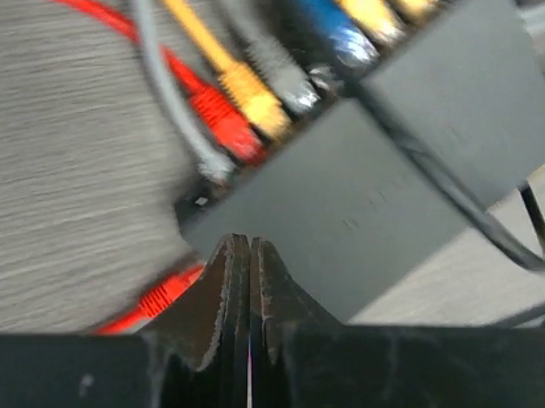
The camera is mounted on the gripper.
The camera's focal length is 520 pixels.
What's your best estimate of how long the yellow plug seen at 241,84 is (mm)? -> About 34 mm
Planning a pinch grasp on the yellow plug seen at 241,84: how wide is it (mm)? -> About 13 mm
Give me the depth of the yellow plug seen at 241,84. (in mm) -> About 195 mm
